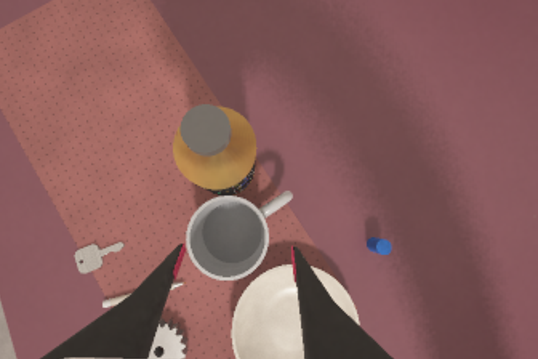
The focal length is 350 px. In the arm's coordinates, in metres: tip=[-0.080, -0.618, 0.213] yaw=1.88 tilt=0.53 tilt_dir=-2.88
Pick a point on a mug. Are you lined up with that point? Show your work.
Mug: pixel (231, 236)
Spot straight below the gripper: (245, 228)
Offset right in the picture: about -0.015 m
Offset up in the picture: about -0.009 m
Picture right, in the arm's axes = (cos(yaw), sin(yaw)) = (cos(1.88), sin(1.88)) = (-0.304, 0.953)
Picture up, in the arm's axes = (-sin(yaw), cos(yaw)) = (-0.953, -0.304)
Move = offset right * picture right + offset up * picture up = -0.015 * (-0.304, 0.953) + (-0.009) * (-0.953, -0.304) = (0.013, -0.012) m
Goal = tip + move = (-0.080, -0.618) + (0.013, -0.012) = (-0.067, -0.630) m
Distance to move = sqrt(0.013^2 + (-0.012)^2) = 0.018 m
Lined up (within 0.02 m)? 0.018 < 0.02, so yes
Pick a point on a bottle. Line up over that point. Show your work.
Bottle: pixel (208, 140)
Spot straight below the gripper: (245, 228)
Offset right in the picture: about -0.021 m
Offset up in the picture: about 0.058 m
Picture right, in the arm's axes = (cos(yaw), sin(yaw)) = (cos(1.88), sin(1.88)) = (-0.304, 0.953)
Picture up, in the arm's axes = (-sin(yaw), cos(yaw)) = (-0.953, -0.304)
Move = offset right * picture right + offset up * picture up = -0.021 * (-0.304, 0.953) + 0.058 * (-0.953, -0.304) = (-0.049, -0.038) m
Goal = tip + move = (-0.080, -0.618) + (-0.049, -0.038) = (-0.129, -0.656) m
Distance to move = sqrt((-0.049)^2 + (-0.038)^2) = 0.062 m
Lined up to begin with (within 0.02 m)? 0.062 >= 0.02, so no
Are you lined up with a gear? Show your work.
Gear: pixel (170, 342)
Spot straight below the gripper: (245, 228)
Offset right in the picture: about -0.071 m
Offset up in the picture: about -0.111 m
Picture right, in the arm's axes = (cos(yaw), sin(yaw)) = (cos(1.88), sin(1.88)) = (-0.304, 0.953)
Picture up, in the arm's axes = (-sin(yaw), cos(yaw)) = (-0.953, -0.304)
Move = offset right * picture right + offset up * picture up = -0.071 * (-0.304, 0.953) + (-0.111) * (-0.953, -0.304) = (0.127, -0.034) m
Goal = tip + move = (-0.080, -0.618) + (0.127, -0.034) = (0.047, -0.652) m
Distance to move = sqrt(0.127^2 + (-0.034)^2) = 0.131 m
Lined up (within 0.02 m)? 0.131 >= 0.02, so no
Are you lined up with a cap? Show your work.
Cap: pixel (378, 246)
Spot straight below the gripper: (245, 228)
Offset right in the picture: about 0.136 m
Offset up in the picture: about -0.013 m
Picture right, in the arm's axes = (cos(yaw), sin(yaw)) = (cos(1.88), sin(1.88)) = (-0.304, 0.953)
Picture up, in the arm's axes = (-sin(yaw), cos(yaw)) = (-0.953, -0.304)
Move = offset right * picture right + offset up * picture up = 0.136 * (-0.304, 0.953) + (-0.013) * (-0.953, -0.304) = (-0.029, 0.134) m
Goal = tip + move = (-0.080, -0.618) + (-0.029, 0.134) = (-0.109, -0.484) m
Distance to move = sqrt((-0.029)^2 + 0.134^2) = 0.137 m
Lined up (within 0.02 m)? 0.137 >= 0.02, so no
